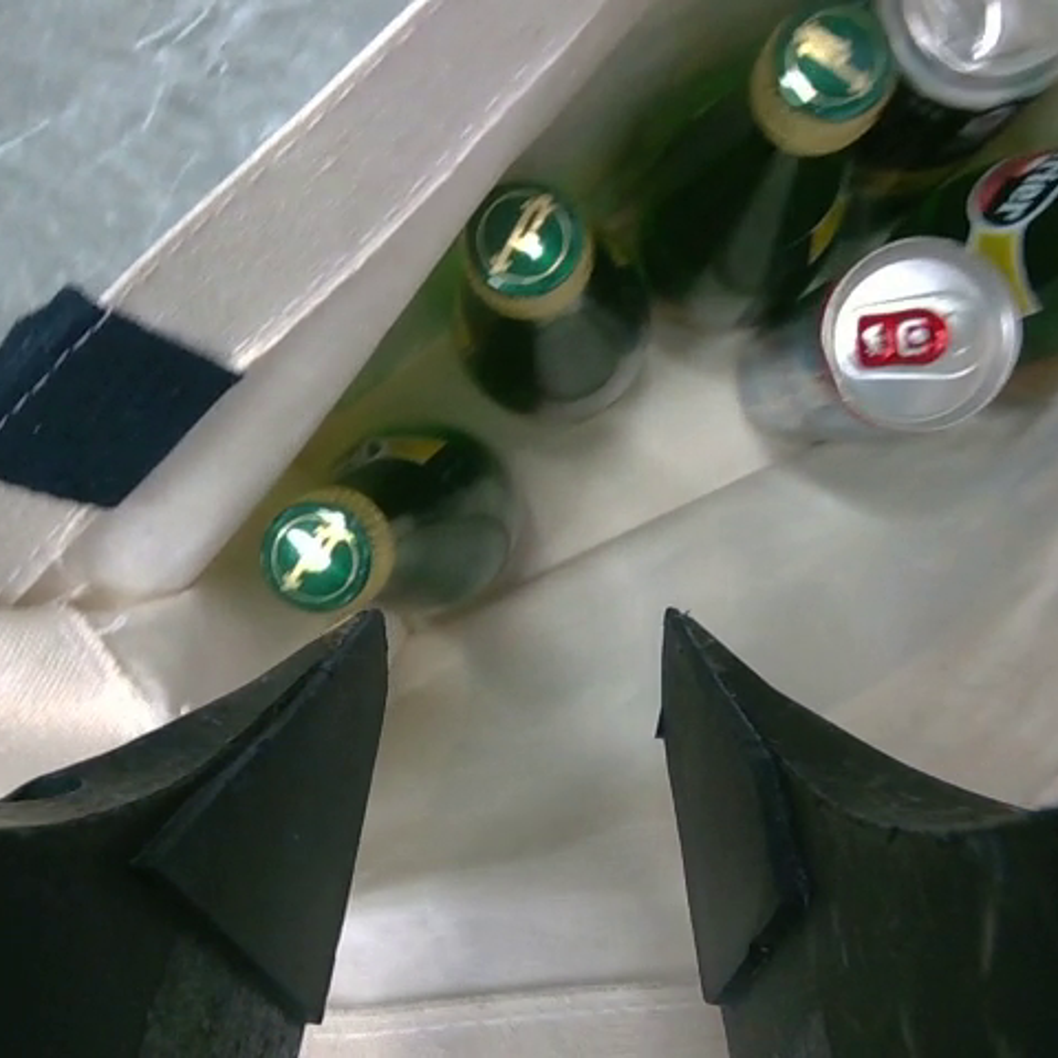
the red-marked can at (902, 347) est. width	4.8 centimeters
